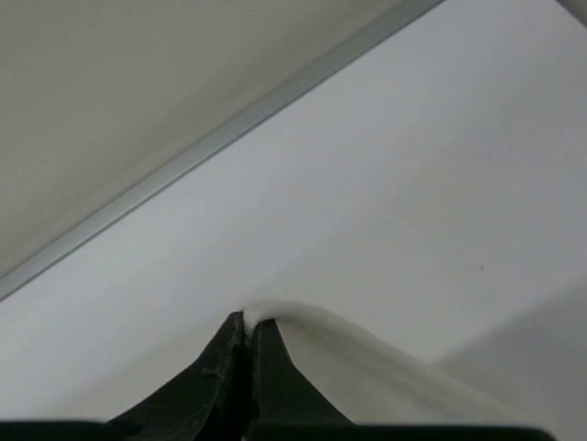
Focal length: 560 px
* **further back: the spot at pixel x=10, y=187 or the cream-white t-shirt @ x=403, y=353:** the spot at pixel x=10, y=187
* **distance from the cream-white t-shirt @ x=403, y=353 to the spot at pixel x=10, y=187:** 36 centimetres
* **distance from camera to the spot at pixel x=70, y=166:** 49 centimetres
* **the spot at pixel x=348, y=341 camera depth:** 39 centimetres
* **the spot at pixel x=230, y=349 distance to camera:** 12 centimetres
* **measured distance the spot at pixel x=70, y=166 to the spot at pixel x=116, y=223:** 7 centimetres
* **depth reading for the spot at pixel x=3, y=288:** 54 centimetres
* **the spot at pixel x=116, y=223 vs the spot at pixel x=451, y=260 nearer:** the spot at pixel x=451, y=260
